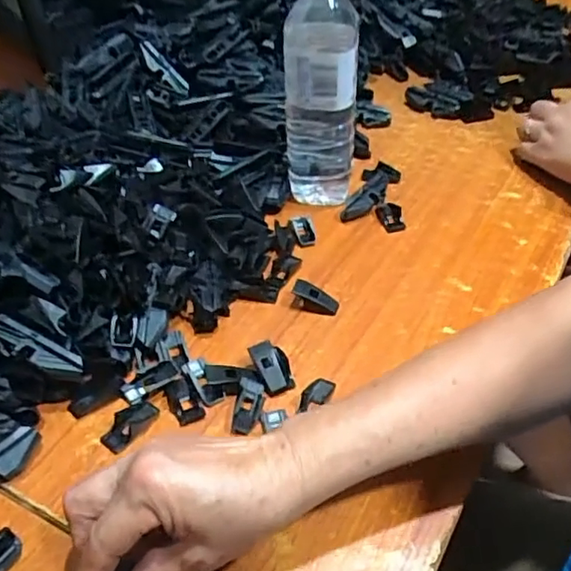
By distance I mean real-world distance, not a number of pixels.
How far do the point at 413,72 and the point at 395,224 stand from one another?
0.34 metres

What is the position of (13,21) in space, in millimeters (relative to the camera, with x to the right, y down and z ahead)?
(-384, -369, 911)

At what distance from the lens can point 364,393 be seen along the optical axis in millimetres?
330

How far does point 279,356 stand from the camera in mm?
442

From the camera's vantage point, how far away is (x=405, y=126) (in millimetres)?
729

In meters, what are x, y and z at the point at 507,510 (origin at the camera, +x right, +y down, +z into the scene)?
(0.195, 0.197, 0.482)

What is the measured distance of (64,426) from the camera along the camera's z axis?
0.42m

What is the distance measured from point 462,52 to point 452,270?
428 mm

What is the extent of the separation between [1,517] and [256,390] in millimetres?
182

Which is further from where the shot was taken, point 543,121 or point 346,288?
point 543,121

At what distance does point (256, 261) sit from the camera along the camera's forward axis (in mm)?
529

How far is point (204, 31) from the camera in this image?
2.465 feet

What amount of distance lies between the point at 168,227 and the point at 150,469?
27.2 centimetres

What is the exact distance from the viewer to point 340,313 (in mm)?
493

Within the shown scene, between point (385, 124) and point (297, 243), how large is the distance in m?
0.25

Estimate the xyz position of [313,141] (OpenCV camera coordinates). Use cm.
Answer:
(2.8, -13.5, 57.7)

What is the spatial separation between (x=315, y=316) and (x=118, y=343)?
15.8cm

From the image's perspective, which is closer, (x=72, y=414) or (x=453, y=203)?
(x=72, y=414)

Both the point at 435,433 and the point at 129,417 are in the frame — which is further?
the point at 129,417

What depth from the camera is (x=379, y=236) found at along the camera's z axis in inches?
22.53

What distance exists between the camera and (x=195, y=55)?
72.7 centimetres

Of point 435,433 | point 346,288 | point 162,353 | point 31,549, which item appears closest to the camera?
point 435,433

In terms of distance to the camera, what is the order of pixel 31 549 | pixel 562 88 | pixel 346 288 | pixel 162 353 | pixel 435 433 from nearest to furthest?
pixel 435 433 < pixel 31 549 < pixel 162 353 < pixel 346 288 < pixel 562 88
